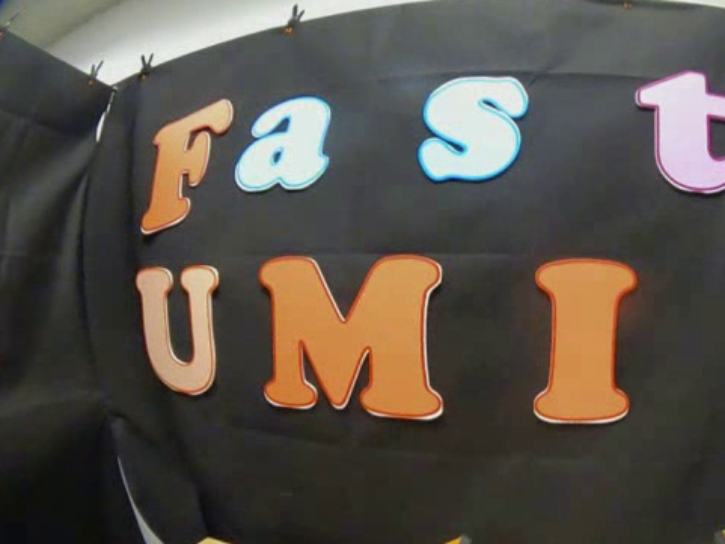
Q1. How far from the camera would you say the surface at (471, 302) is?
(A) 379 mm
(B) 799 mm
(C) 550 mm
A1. (B)

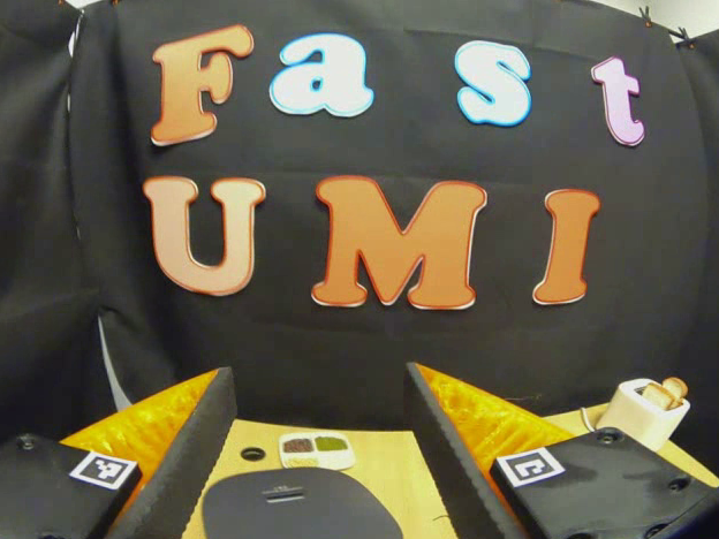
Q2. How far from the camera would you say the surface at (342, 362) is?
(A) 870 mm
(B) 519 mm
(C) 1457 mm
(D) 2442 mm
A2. (A)

